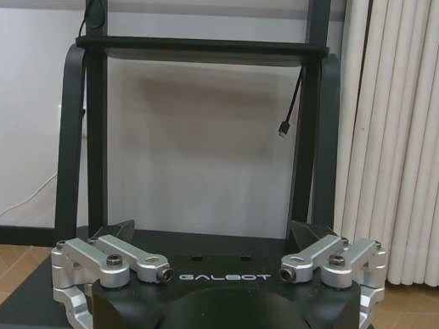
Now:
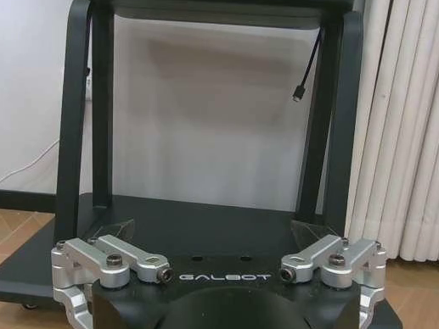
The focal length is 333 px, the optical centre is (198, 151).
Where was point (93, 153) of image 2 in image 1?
[89, 188]
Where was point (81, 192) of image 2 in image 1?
[78, 225]
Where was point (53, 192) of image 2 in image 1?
[51, 225]
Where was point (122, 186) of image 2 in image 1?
[117, 218]
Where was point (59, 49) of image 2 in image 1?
[54, 89]
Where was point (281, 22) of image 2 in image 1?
[264, 63]
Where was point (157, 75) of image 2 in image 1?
[149, 111]
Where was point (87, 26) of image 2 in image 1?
[83, 72]
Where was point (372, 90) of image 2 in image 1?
[352, 123]
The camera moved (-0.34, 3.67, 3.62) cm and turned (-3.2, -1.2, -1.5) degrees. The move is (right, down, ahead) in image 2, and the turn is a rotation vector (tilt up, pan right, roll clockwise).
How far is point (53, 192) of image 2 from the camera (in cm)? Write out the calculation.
In image 1: (51, 225)
Lens distortion: small
Corrected for the turn = (51, 225) rotated by (3.2, 1.2, 1.5) degrees = (59, 201)
Parallax in y = 201 - 192 = 9 px, too small to triangulate
Estimated depth ≈ 97.4 cm
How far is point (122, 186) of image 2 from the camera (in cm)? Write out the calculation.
In image 1: (117, 218)
Lens distortion: small
Corrected for the turn = (117, 218) rotated by (3.2, 1.2, 1.5) degrees = (124, 197)
Parallax in y = 197 - 186 = 11 px
Pixels from centre = 197 - 151 = 46 px
Depth = (focal length · move down - pixels from centre · move ahead) / parallax = (333 · 3.67 - 46 · 3.62) / 11 = (1222.11 - 166.52) / 11 = 1055.59 / 11 = 96.0 cm
